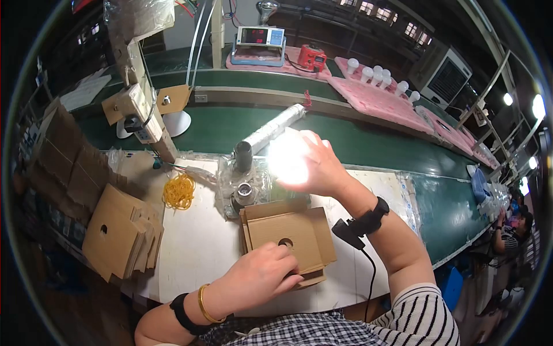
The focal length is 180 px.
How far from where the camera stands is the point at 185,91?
45.4 centimetres

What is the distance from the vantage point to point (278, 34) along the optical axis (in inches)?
24.38

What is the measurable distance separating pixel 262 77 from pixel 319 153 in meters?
0.64

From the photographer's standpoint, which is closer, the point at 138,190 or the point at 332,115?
the point at 138,190

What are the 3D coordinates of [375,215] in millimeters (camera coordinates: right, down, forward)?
(155, 70, 260)

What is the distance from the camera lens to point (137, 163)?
0.41 metres

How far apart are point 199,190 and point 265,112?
0.35 meters

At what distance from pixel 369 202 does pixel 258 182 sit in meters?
0.25

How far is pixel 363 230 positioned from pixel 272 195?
0.23m

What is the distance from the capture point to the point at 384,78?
0.81 meters

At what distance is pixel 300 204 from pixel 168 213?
1.056 feet

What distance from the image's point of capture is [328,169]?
293 mm

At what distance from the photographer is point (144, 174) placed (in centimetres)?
40.4

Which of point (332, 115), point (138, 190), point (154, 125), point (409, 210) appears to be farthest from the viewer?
point (332, 115)

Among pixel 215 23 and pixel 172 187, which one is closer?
pixel 172 187

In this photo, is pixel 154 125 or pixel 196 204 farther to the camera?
pixel 196 204

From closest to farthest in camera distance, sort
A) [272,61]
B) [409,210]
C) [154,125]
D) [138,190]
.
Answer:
[154,125] → [138,190] → [409,210] → [272,61]

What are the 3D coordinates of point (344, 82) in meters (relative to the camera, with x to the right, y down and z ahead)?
(0.294, -0.430, 0.719)

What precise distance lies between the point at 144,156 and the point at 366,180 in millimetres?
711

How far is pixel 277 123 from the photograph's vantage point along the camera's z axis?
519 mm

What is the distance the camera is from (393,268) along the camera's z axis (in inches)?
9.41

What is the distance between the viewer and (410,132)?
26.34 inches

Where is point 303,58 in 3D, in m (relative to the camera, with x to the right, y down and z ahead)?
(0.105, -0.574, 0.741)
